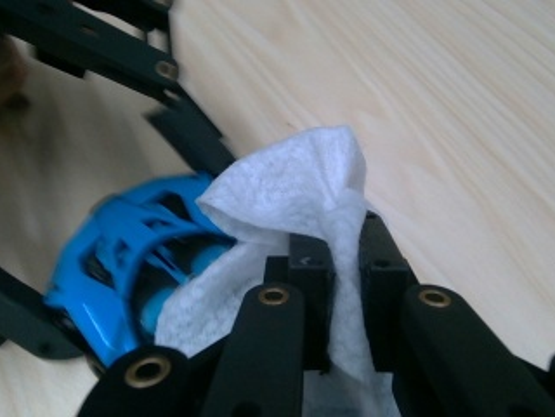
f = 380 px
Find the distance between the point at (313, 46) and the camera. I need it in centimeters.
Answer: 20.0cm.
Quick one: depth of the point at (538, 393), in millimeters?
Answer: 46mm.
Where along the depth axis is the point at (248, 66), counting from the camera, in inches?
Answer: 7.6in.
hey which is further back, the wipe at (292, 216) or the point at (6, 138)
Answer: The point at (6, 138).
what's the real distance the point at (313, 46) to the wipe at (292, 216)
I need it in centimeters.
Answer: 14.0cm.
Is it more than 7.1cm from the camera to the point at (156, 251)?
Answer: Yes.
